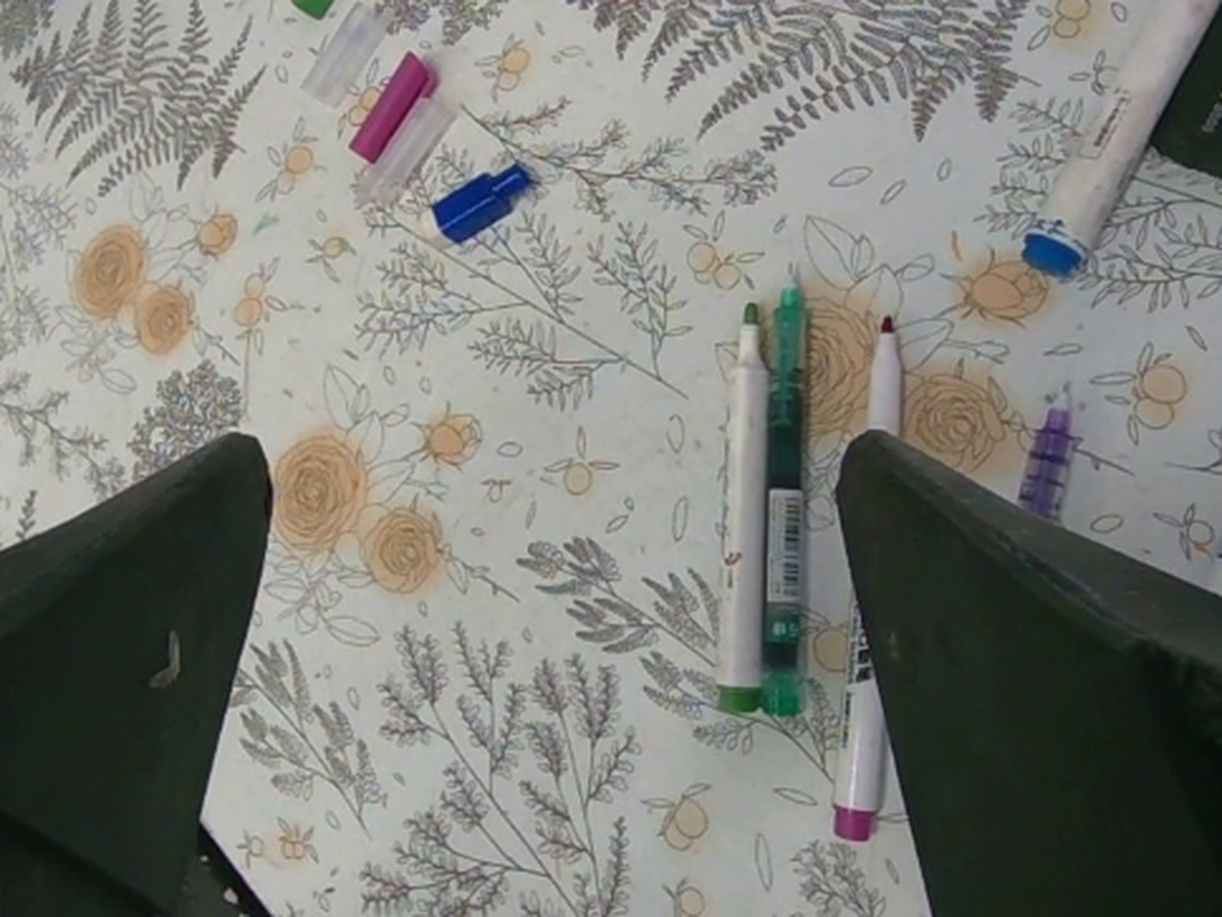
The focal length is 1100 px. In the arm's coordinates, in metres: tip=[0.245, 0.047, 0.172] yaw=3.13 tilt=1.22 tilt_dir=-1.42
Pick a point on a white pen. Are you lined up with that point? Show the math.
White pen: at (1094, 178)
Going straight down, the gripper lands at: (823, 564)
Error right in the image ≈ 0.079 m
Error up in the image ≈ 0.092 m
Image right, in the arm's axes = (cos(yaw), sin(yaw)) = (cos(3.13), sin(3.13)) = (-1.000, 0.012)
Image up, in the arm's axes = (-sin(yaw), cos(yaw)) = (-0.012, -1.000)
Move = error right × image right + error up × image up = 0.079 × (-1.000, 0.012) + 0.092 × (-0.012, -1.000) = (-0.080, -0.091) m
New position = tip + move = (0.245, 0.047) + (-0.080, -0.091) = (0.165, -0.044) m
Distance to move = √((-0.080)² + (-0.091)²) = 0.121 m
Lined up (within 0.02 m)? 0.121 ≥ 0.02, so no
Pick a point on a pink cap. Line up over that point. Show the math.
Pink cap: at (410, 84)
Going straight down, the gripper lands at: (823, 564)
Error right in the image ≈ -0.131 m
Error up in the image ≈ 0.172 m
Image right, in the arm's axes = (cos(yaw), sin(yaw)) = (cos(3.13), sin(3.13)) = (-1.000, 0.012)
Image up, in the arm's axes = (-sin(yaw), cos(yaw)) = (-0.012, -1.000)
Move = error right × image right + error up × image up = -0.131 × (-1.000, 0.012) + 0.172 × (-0.012, -1.000) = (0.129, -0.174) m
New position = tip + move = (0.245, 0.047) + (0.129, -0.174) = (0.374, -0.127) m
Distance to move = √(0.129² + (-0.174)²) = 0.217 m
Lined up before moving (within 0.02 m)? 0.217 ≥ 0.02, so no
